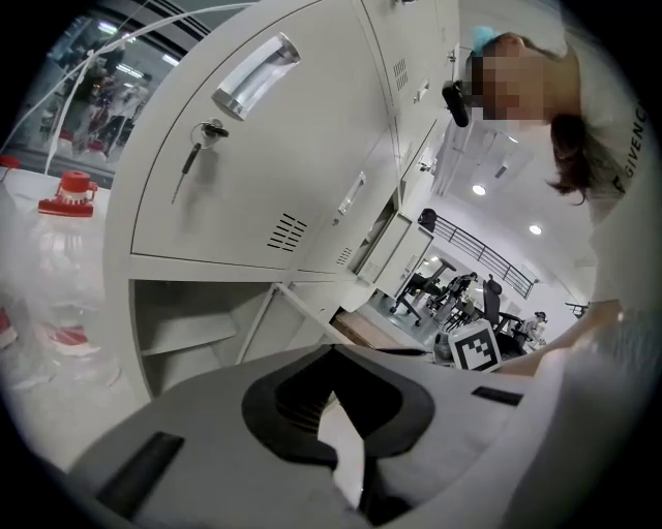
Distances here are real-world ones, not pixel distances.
need distance the spot at pixel x=398, y=274 to the spot at pixel x=448, y=219
Reply in plain English.
=> Close to 675.1 centimeters.
Find the distance between the spot at pixel x=241, y=134 and the camera. Reply in plain English.
=> The spot at pixel x=241, y=134 sits about 12.2 centimeters away.
Please verify whether the lens is less than 900 centimeters from the spot at pixel x=448, y=219.
=> yep
Figure out whether the spot at pixel x=378, y=209 or the spot at pixel x=398, y=274 is nearer the camera. Reply in plain English.
=> the spot at pixel x=378, y=209
Give an estimate of the distance between the spot at pixel x=187, y=256 and the spot at pixel x=292, y=340. Reply in plain English.
=> It's about 25.8 centimeters.
Which sits in front relative to the camera, the spot at pixel x=187, y=256 or the spot at pixel x=395, y=294? Reply in plain English.
=> Looks like the spot at pixel x=187, y=256.
